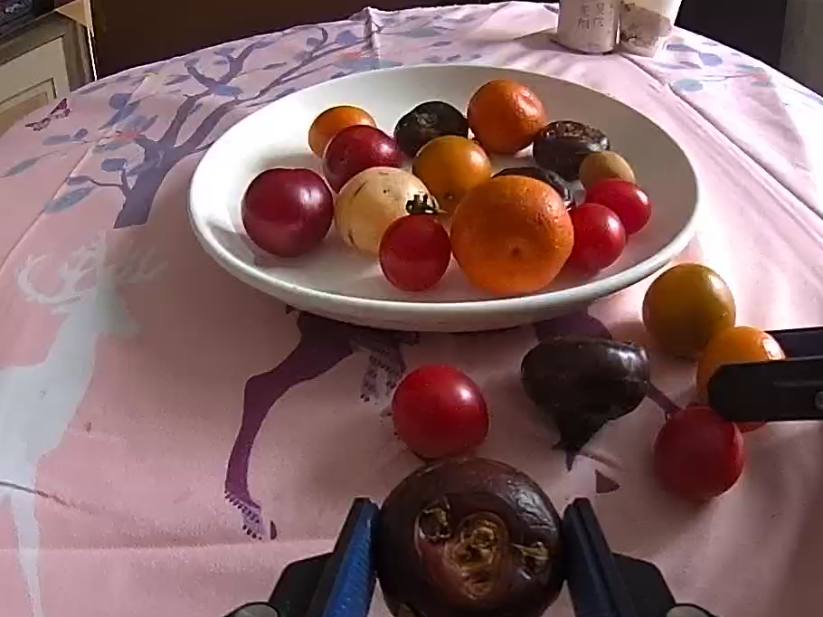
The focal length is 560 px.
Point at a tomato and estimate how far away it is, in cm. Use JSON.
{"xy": [438, 412], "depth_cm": 16.7}
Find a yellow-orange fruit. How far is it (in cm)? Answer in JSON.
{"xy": [689, 309], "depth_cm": 19.5}
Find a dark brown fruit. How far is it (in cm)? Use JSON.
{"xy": [469, 552], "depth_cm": 10.4}
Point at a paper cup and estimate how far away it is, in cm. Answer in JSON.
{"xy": [650, 15], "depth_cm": 47.5}
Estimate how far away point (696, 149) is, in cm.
34.8
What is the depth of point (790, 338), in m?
0.189
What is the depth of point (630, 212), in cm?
23.8
